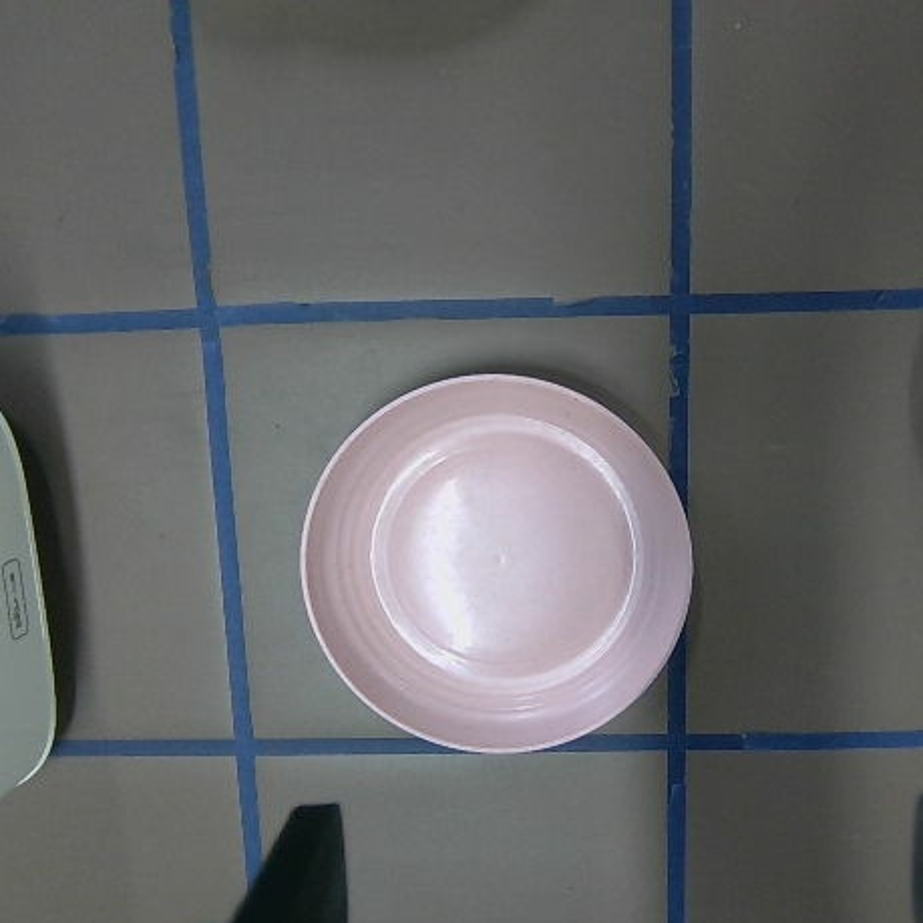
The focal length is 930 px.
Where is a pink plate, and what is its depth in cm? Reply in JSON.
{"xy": [497, 554], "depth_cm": 50.3}
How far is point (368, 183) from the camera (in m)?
0.468
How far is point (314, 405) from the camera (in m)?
0.492
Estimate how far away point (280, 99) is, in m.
0.461
